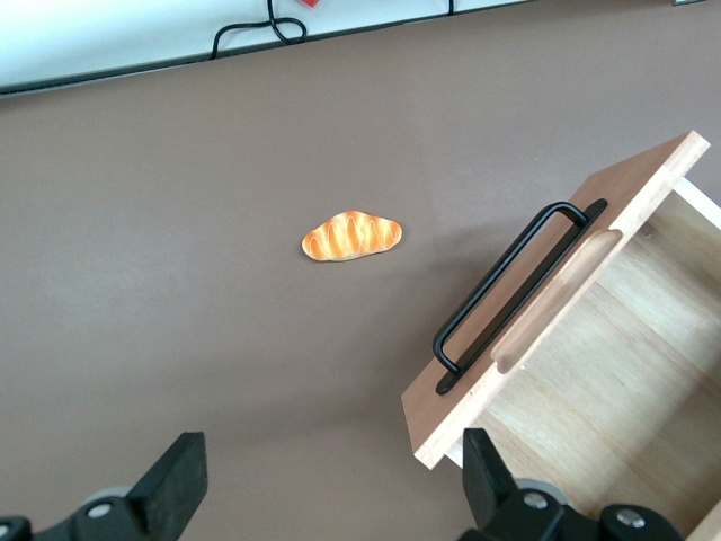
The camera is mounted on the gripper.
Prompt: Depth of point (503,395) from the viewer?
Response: It's 405 mm away.

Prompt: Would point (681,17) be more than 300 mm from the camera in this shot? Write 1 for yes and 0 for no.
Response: 1

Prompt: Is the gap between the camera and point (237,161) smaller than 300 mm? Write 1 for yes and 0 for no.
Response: 0

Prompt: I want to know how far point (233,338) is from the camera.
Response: It's about 615 mm away.

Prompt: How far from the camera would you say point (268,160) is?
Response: It's 609 mm away.

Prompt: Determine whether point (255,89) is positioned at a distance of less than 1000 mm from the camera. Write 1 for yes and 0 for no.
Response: 1

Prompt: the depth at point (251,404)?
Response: Around 617 mm.

